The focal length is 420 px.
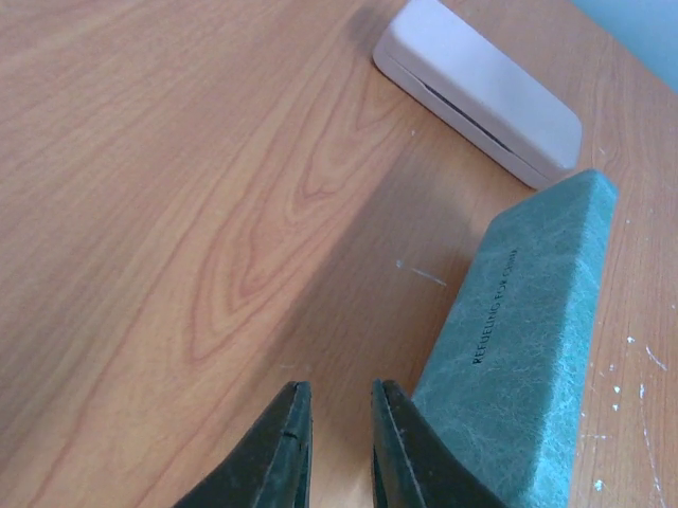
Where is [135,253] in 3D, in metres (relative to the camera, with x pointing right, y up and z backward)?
(-0.084, 0.001, -0.173)

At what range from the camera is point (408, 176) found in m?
0.260

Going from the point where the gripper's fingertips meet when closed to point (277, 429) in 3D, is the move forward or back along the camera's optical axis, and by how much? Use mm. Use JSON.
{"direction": "back", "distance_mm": 26}

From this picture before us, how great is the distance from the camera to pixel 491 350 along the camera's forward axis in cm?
15.7

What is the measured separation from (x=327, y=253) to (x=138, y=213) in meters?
0.090

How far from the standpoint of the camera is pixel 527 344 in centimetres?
14.6

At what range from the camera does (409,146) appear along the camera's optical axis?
27.2cm

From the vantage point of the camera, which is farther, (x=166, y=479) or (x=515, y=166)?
(x=515, y=166)

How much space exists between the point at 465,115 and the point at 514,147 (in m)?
0.040

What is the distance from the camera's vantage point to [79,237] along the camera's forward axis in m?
0.166

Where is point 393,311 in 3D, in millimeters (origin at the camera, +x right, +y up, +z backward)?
(30, -29, -214)

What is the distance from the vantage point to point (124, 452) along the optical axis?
0.144m

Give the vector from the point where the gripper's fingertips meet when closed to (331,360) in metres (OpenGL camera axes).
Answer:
(-0.003, -0.013, -0.095)

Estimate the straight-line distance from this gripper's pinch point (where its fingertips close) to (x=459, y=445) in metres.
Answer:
0.063

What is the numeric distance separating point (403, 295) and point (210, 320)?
100 millimetres

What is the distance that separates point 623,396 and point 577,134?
185 millimetres

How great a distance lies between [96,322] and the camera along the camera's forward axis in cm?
15.7

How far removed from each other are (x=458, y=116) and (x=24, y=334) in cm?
27.3

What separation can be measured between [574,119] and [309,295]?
256mm

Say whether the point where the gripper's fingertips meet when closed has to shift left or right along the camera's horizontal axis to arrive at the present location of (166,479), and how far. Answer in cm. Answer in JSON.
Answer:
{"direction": "left", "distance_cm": 6.1}

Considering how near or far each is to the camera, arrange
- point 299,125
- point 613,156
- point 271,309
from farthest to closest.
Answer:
1. point 613,156
2. point 299,125
3. point 271,309

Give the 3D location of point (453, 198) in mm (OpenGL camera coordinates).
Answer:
(77, 37, -269)

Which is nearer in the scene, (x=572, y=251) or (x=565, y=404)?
(x=565, y=404)

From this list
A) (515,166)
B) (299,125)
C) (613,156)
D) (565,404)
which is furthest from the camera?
(613,156)

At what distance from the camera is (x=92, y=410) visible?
14.5 centimetres

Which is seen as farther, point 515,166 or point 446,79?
point 515,166

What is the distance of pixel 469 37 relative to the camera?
29.6 centimetres
